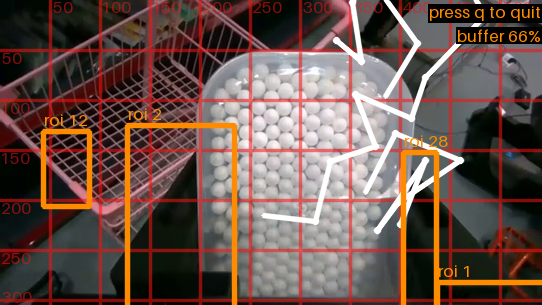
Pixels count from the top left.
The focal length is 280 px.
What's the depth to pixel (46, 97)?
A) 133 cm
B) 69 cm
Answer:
B
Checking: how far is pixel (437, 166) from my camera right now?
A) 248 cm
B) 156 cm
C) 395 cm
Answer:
B
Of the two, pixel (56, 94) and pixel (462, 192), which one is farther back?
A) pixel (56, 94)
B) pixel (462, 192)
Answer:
B
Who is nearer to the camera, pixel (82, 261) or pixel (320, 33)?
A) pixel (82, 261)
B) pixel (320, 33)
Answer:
A
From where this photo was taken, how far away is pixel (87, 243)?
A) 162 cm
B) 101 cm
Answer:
B
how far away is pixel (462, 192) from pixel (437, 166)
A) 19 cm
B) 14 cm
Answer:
A
